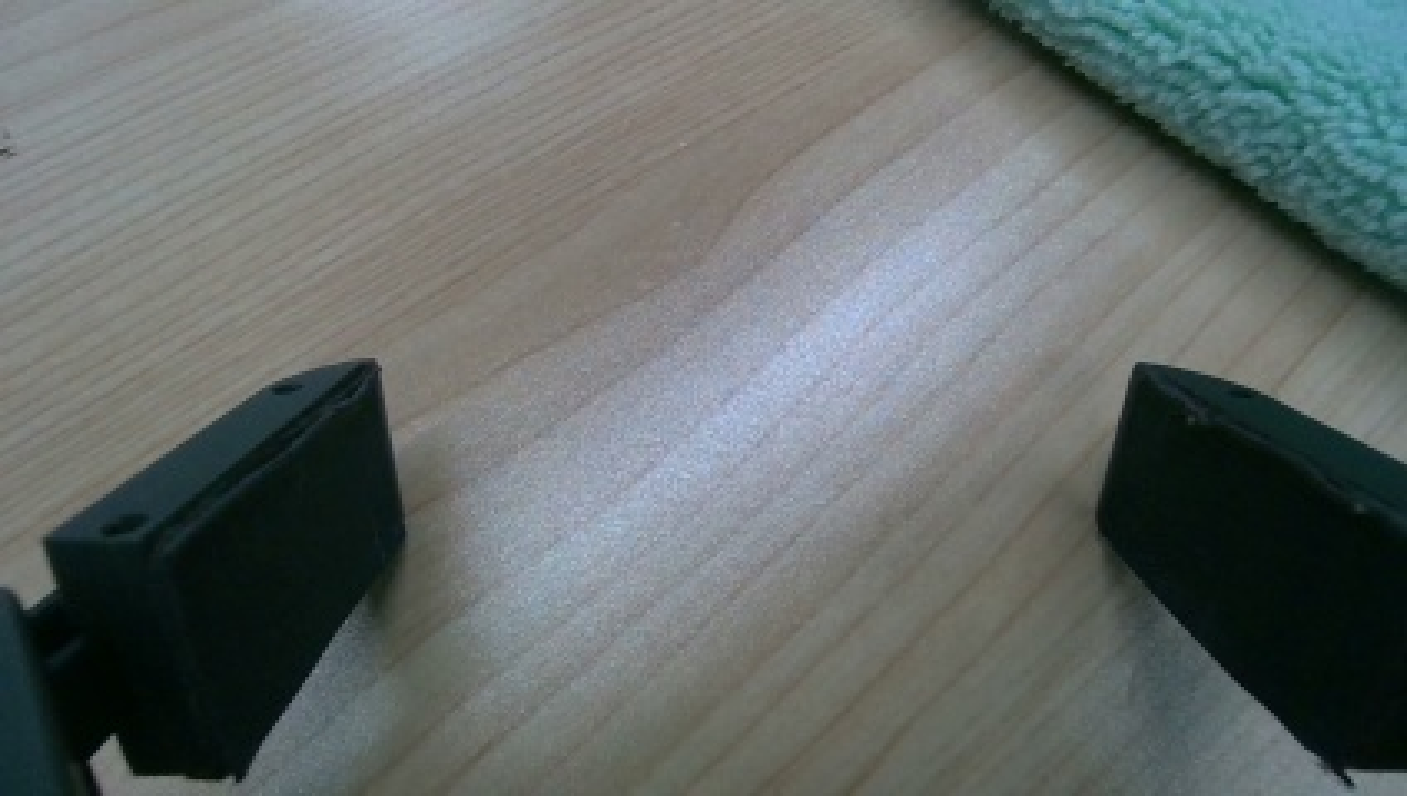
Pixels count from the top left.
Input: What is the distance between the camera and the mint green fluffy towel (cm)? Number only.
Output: 10.8
